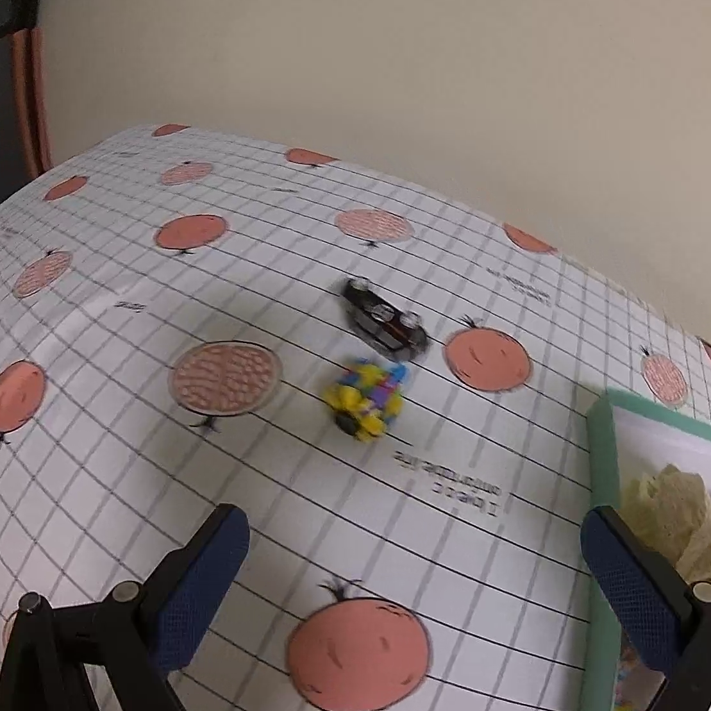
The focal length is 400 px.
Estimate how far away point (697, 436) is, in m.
0.278
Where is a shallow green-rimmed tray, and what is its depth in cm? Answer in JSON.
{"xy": [597, 468], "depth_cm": 24.2}
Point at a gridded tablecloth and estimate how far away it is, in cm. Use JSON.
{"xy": [113, 468], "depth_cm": 17.7}
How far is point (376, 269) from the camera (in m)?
0.319
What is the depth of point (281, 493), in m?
0.199
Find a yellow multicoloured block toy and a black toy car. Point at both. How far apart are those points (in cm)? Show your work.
Yellow multicoloured block toy: pixel (367, 398), depth ≈ 20.4 cm
Black toy car: pixel (384, 319), depth ≈ 24.8 cm
Offset across the image ≈ 5.0 cm
Depth offset = 24.8 − 20.4 = 4.4 cm
Distance = √(offset across the image² + depth offset²) = √(5.0² + 4.4²) = 6.7 cm
